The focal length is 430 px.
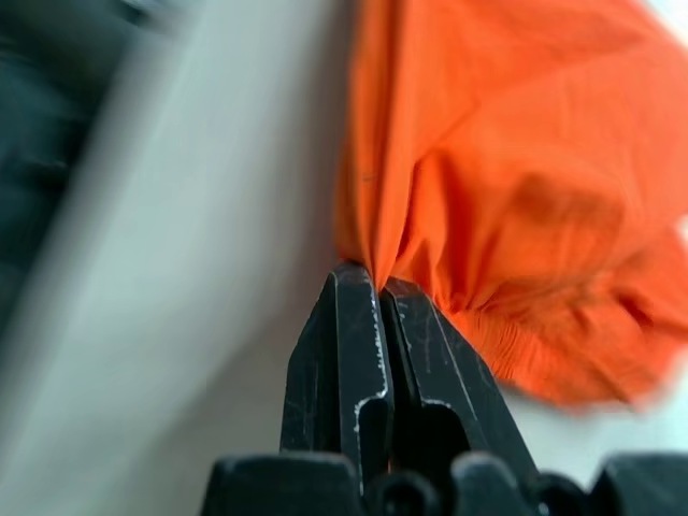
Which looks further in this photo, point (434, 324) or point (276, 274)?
point (276, 274)

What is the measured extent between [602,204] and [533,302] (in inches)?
1.38

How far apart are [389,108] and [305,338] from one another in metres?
0.055

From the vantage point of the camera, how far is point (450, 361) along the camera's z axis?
64 mm

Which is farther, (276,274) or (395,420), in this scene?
(276,274)

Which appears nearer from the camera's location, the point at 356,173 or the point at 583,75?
the point at 356,173

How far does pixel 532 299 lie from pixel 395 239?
0.058 meters

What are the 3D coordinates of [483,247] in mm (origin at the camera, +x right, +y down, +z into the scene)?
(38, -3, 111)

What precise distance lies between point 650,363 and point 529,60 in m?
0.116

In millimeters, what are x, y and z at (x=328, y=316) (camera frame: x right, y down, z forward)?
(-2, 10, 71)

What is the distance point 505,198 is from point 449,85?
0.035 metres

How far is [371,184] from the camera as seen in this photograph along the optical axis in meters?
0.091

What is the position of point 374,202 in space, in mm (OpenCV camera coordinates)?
(8, -12, 90)

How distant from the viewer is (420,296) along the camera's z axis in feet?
0.253

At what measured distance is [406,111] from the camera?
97mm

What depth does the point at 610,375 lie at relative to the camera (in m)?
0.145

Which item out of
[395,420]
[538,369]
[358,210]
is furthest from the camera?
[538,369]

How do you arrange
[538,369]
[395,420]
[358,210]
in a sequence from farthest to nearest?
[538,369]
[358,210]
[395,420]

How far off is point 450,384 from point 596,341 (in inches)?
4.15

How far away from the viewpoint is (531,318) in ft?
0.424

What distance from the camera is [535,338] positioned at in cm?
13.3

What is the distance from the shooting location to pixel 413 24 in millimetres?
101

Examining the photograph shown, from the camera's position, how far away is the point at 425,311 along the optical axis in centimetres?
7.3
